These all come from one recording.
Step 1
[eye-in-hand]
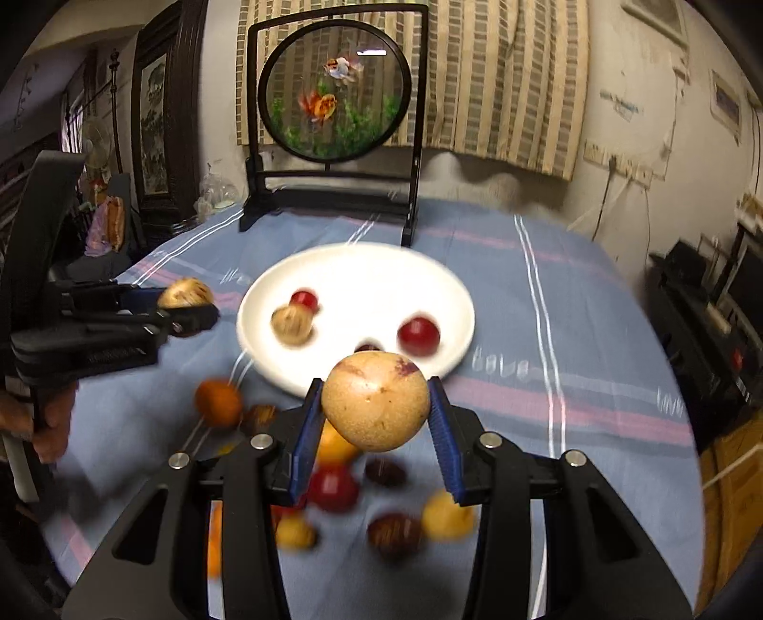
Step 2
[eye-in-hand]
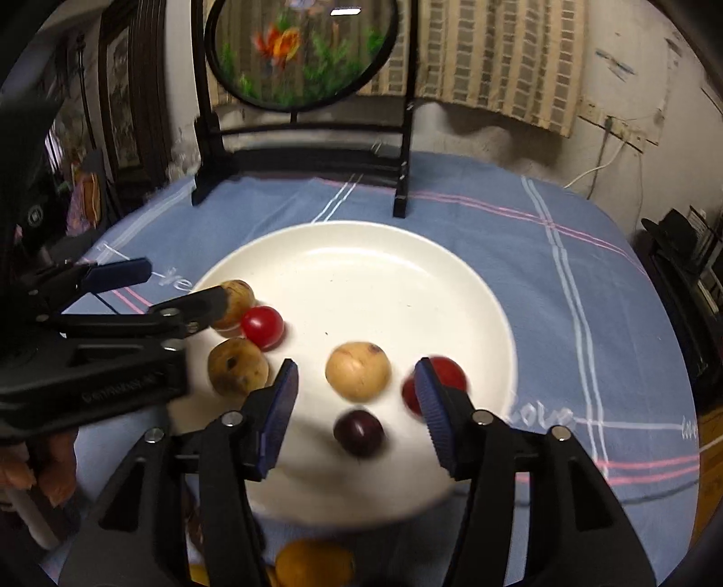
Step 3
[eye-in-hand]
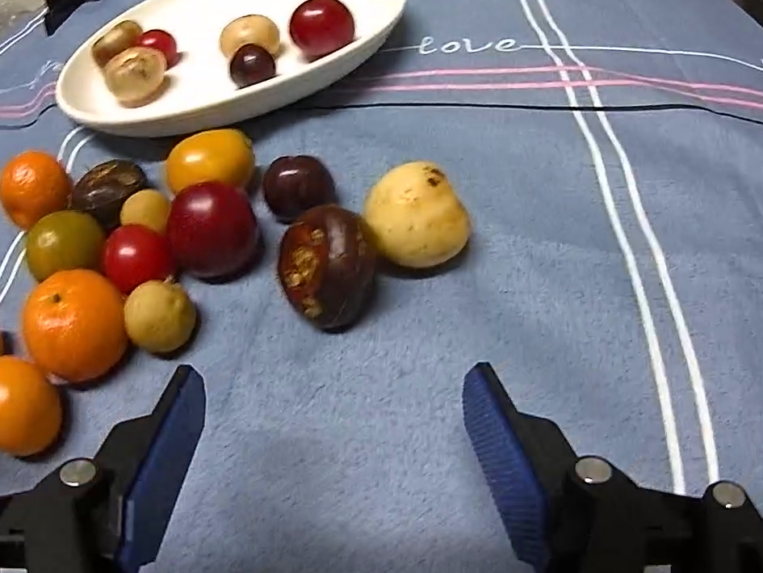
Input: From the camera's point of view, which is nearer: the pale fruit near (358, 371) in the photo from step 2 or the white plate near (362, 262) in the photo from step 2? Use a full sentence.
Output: Of the white plate near (362, 262) in the photo from step 2 and the pale fruit near (358, 371) in the photo from step 2, the one nearer the lens is the pale fruit.
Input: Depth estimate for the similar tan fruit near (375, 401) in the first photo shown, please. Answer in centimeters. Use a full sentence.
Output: The estimated depth of the similar tan fruit near (375, 401) in the first photo shown from the camera is 9.4 cm.
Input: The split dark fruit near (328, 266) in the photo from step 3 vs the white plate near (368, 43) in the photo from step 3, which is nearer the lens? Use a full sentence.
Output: Between the split dark fruit near (328, 266) in the photo from step 3 and the white plate near (368, 43) in the photo from step 3, the lens is nearest to the split dark fruit.
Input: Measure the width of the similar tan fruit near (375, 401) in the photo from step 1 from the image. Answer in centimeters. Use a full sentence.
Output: The true width of the similar tan fruit near (375, 401) in the photo from step 1 is 3.7 cm.
